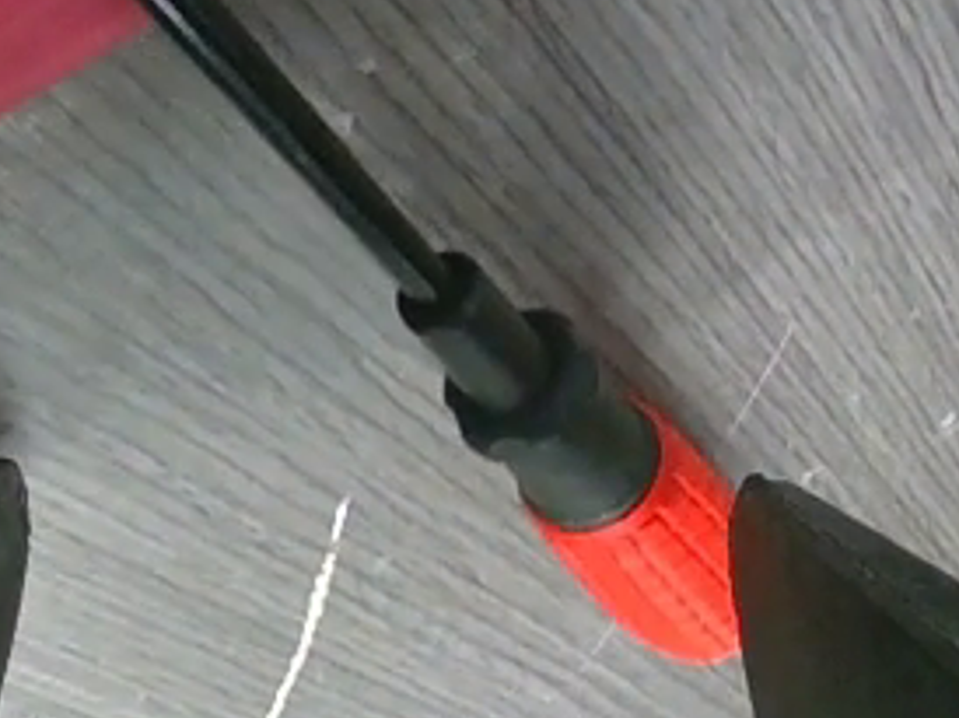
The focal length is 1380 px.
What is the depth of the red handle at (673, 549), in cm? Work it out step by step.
Physical size ≈ 2.2 cm
Edges: (612, 619), (730, 485)
Size in the image = √((730 − 612)² + (619 − 485)²) = 179 px
Depth = focal length × physical size ÷ size in the image = 1380 × 2.2 ÷ 179 = 17.0 cm
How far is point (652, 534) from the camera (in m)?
0.156
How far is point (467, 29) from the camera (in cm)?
13.0
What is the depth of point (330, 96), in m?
0.131
